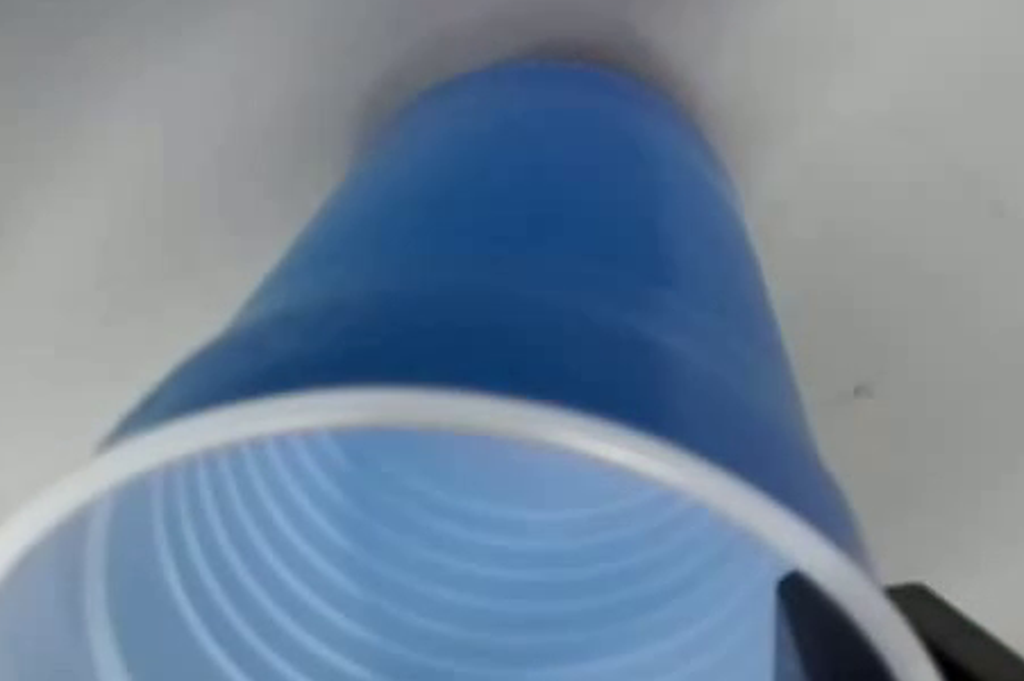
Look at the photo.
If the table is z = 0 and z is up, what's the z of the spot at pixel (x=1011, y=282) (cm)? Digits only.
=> 0.0
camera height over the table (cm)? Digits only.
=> 22.4
